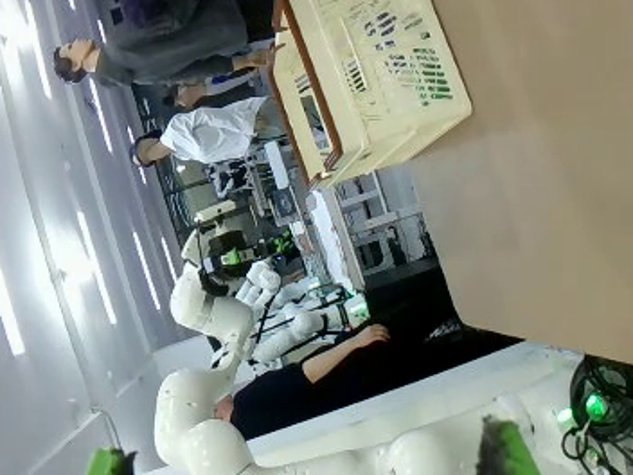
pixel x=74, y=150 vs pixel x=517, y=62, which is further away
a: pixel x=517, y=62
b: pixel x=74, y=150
b
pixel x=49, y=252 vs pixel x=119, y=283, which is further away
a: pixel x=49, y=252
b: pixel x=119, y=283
b
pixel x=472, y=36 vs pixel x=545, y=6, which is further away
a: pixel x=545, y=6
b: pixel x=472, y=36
b
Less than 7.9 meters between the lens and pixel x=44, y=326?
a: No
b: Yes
b
